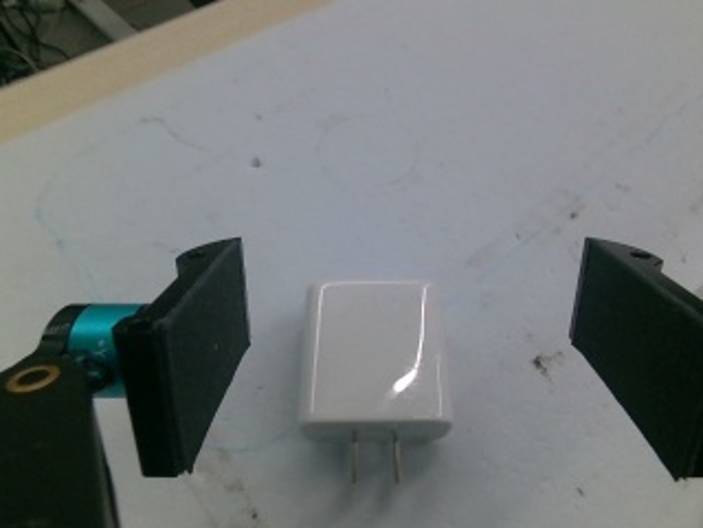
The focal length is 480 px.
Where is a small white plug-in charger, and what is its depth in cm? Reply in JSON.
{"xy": [376, 357], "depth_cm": 15.0}
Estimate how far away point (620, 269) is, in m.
0.092
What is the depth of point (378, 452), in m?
0.162
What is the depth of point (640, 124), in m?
0.249
